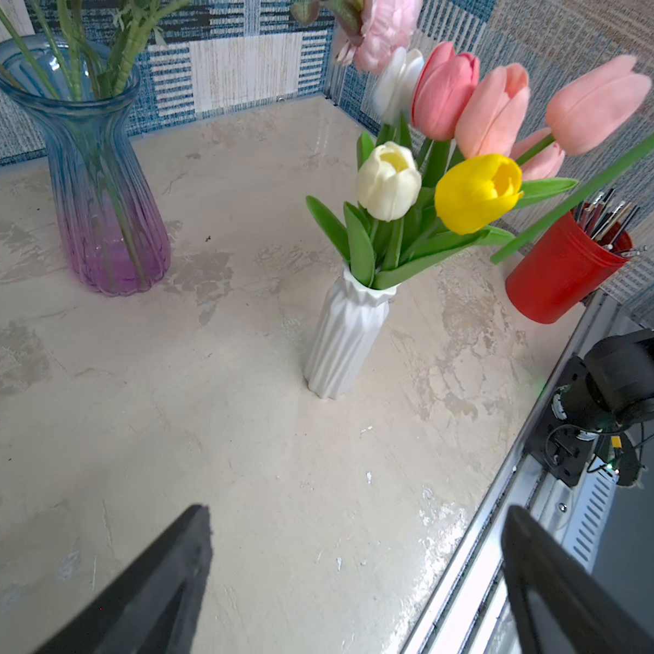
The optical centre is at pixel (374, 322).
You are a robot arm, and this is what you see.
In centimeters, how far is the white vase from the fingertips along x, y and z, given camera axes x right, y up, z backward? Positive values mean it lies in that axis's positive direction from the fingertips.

(-0.3, 5.8, -21.7)

